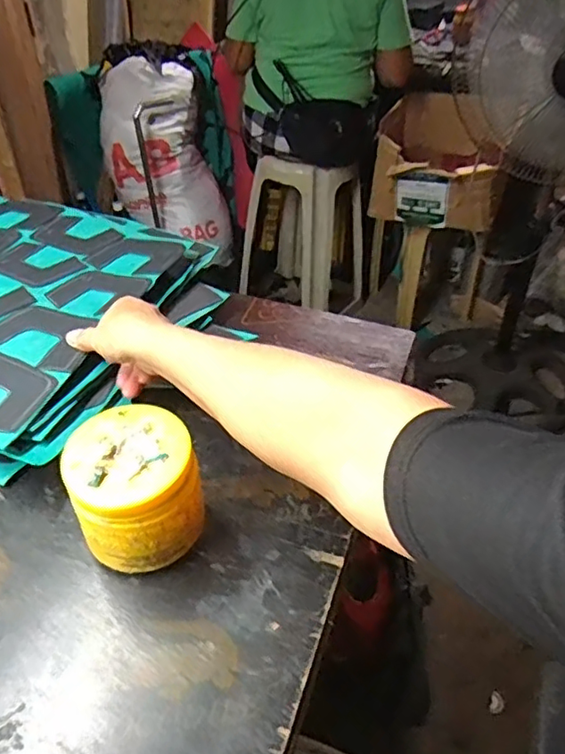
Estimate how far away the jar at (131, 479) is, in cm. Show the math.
Endpoints: (131, 404), (131, 574)
Actual size ≈ 13.2 cm
Size in the image = 574 - 404 = 170 px
Focal length ≈ 580 px
Depth = focal length * actual size / size in the image = 580 * 13.2 / 170 = 45.0 cm
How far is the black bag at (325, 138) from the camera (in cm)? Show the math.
Endpoints: (279, 133), (372, 133)
Actual size ≈ 25.2 cm
Size in the image = 372 - 279 = 93 px
Depth = focal length * actual size / size in the image = 580 * 25.2 / 93 = 157.2 cm
